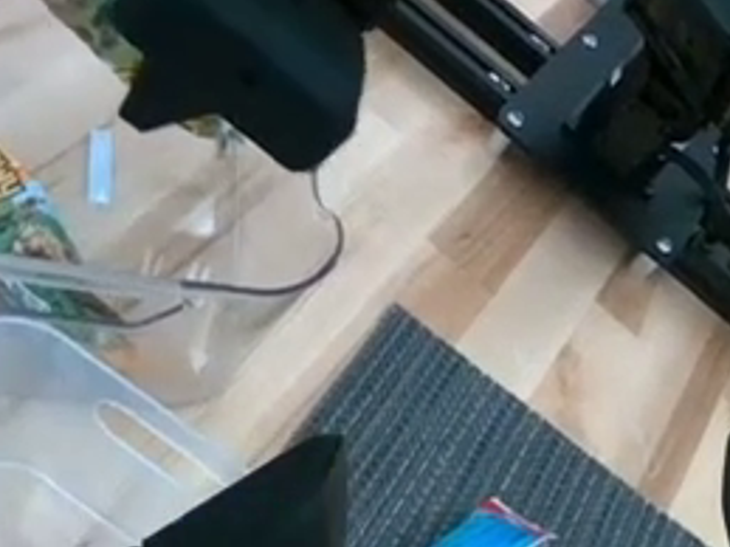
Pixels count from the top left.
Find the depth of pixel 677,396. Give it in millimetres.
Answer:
469 millimetres
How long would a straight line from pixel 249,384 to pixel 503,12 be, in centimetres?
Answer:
30.0 centimetres
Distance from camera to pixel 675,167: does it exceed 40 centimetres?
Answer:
yes
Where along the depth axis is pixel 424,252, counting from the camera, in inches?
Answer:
18.1 inches
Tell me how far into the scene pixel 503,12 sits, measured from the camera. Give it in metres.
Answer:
0.559 metres
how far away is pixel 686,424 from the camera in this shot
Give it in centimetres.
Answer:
46.2 centimetres
